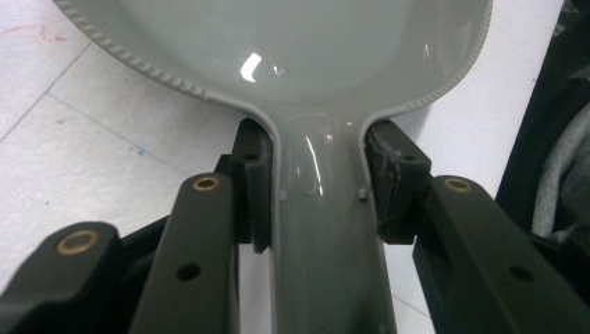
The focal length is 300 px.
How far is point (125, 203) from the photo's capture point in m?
0.117

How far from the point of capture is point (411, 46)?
0.430 feet

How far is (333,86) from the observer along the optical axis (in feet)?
0.399

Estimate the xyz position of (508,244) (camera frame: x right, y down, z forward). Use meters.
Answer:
(0.042, 0.015, 0.059)

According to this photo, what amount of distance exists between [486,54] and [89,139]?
0.669ft

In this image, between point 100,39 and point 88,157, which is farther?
point 88,157

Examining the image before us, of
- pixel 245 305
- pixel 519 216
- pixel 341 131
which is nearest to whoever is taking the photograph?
pixel 341 131

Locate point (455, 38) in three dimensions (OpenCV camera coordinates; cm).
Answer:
(6.6, -5.3, 12.3)

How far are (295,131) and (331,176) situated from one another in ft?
0.063

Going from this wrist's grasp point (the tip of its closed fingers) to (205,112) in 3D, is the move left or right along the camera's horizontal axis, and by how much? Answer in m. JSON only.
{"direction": "left", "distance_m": 0.043}

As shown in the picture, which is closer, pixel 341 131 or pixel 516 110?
pixel 341 131

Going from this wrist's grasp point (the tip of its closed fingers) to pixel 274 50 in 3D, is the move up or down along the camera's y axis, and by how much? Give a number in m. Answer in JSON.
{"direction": "up", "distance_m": 0.042}

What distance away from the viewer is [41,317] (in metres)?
0.045

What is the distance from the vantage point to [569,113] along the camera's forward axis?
0.269 meters

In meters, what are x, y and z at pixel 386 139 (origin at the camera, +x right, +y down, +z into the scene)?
(0.027, -0.008, 0.089)

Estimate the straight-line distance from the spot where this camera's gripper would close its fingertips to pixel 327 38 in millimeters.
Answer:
53

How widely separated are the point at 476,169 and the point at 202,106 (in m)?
0.138

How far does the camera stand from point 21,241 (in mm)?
107

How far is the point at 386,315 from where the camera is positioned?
76mm

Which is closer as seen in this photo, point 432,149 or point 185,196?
point 185,196

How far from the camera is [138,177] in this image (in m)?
0.119

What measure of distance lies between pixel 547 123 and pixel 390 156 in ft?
0.889

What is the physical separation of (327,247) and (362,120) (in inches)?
1.71

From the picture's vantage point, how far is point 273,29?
0.121m

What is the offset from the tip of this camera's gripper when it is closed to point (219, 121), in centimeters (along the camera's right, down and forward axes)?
(-3.7, -1.5, 2.3)

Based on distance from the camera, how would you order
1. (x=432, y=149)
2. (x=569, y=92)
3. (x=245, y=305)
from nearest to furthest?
(x=245, y=305)
(x=432, y=149)
(x=569, y=92)

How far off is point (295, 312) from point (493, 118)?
152 millimetres
